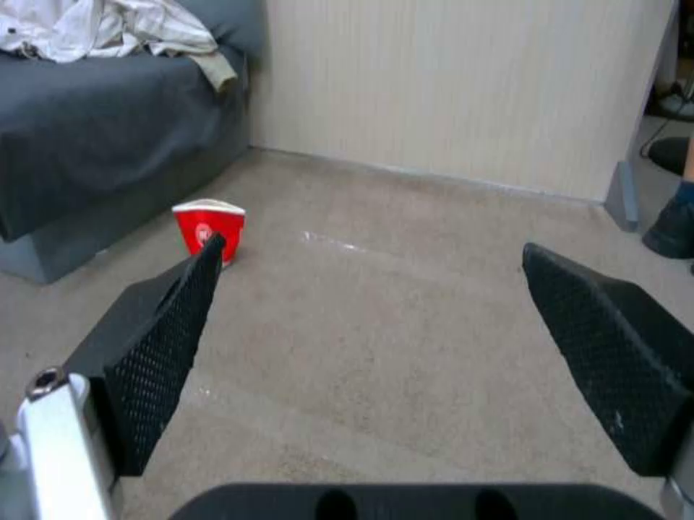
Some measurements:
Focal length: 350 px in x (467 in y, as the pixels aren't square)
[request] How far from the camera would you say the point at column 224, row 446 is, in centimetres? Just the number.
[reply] 47
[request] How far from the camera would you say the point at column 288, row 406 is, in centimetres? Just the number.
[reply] 52
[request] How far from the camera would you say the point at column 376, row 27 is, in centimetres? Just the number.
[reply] 104
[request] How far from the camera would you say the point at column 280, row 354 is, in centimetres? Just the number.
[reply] 59
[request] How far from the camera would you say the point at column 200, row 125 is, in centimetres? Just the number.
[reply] 94
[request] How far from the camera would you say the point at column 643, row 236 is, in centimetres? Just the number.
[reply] 91
